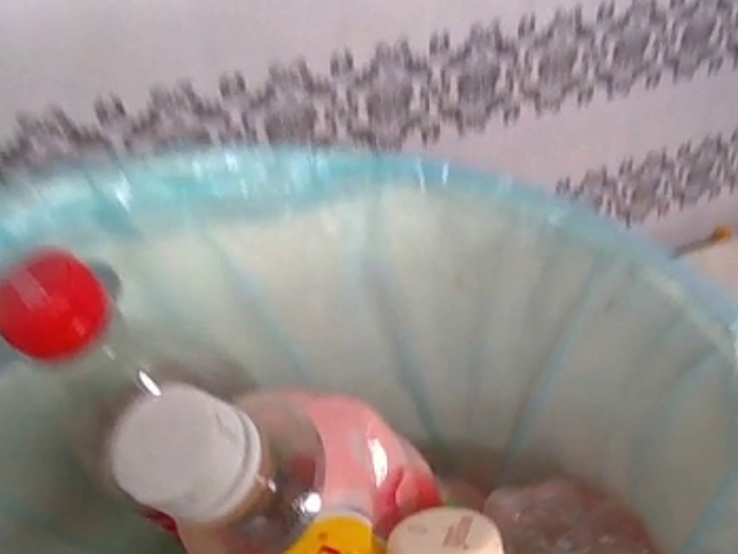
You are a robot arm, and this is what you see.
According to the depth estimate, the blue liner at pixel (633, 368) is 261 mm from the camera.
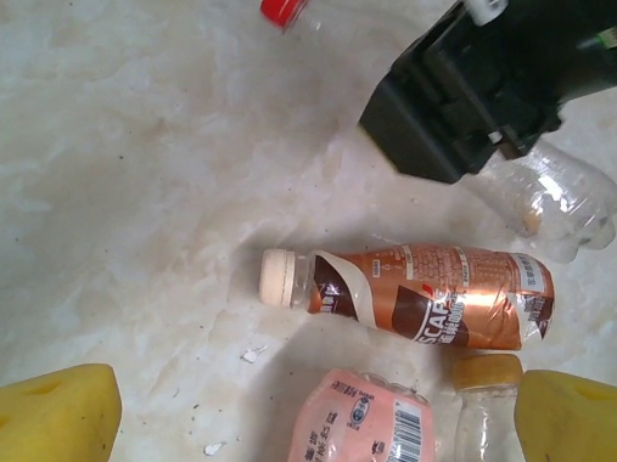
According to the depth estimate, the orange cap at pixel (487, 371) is 276 mm from the camera.
